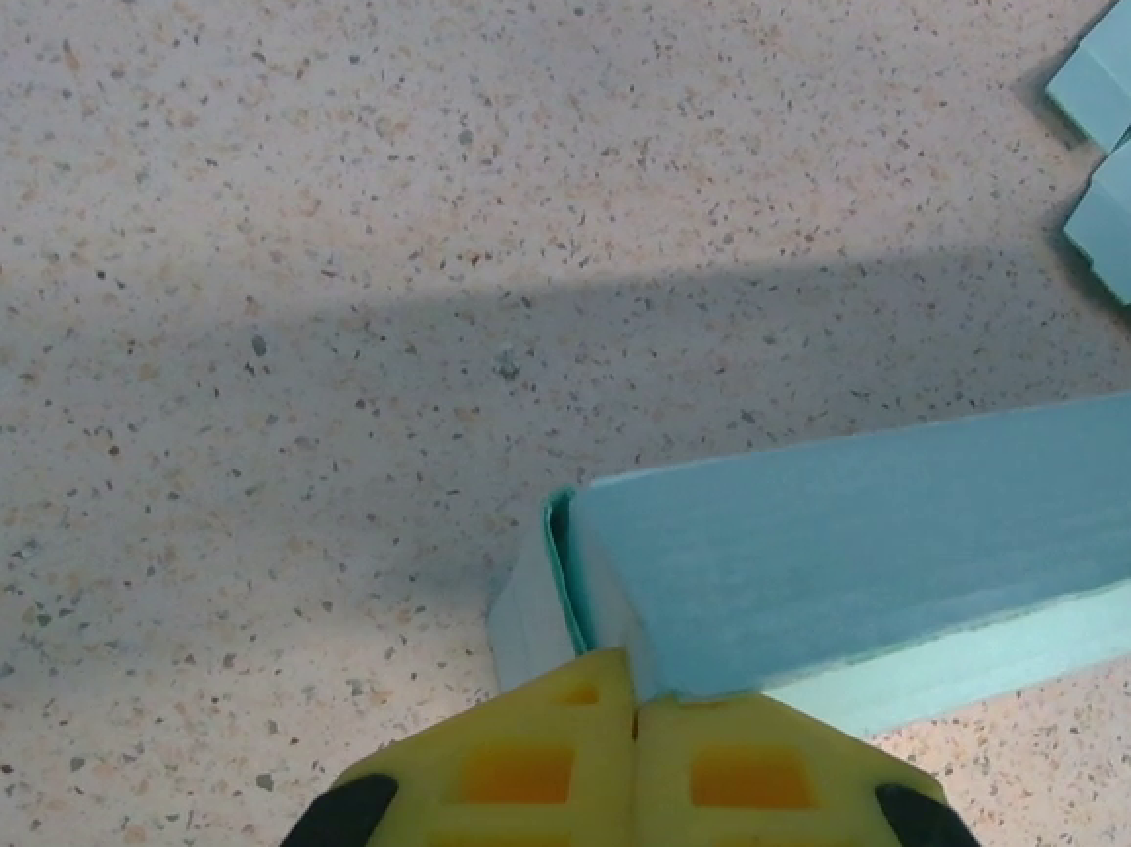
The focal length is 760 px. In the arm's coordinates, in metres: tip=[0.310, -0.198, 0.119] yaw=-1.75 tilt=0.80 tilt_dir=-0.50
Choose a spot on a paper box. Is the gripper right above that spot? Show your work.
Paper box: at (920, 558)
Spot straight below the gripper: (517, 667)
Error right in the picture ≈ 0.041 m
Error up in the picture ≈ 0.018 m
Picture right, in the arm's axes = (cos(yaw), sin(yaw)) = (cos(-1.75), sin(-1.75)) = (-0.178, -0.984)
Picture up, in the arm's axes = (-sin(yaw), cos(yaw)) = (0.984, -0.178)
Move = error right × picture right + error up × picture up = 0.041 × (-0.178, -0.984) + 0.018 × (0.984, -0.178) = (0.010, -0.044) m
Target = tip + move = (0.310, -0.198) + (0.010, -0.044) = (0.320, -0.242) m
Distance to move = √(0.010² + (-0.044)²) = 0.045 m
Lined up (within 0.02 m)? 0.045 ≥ 0.02, so no
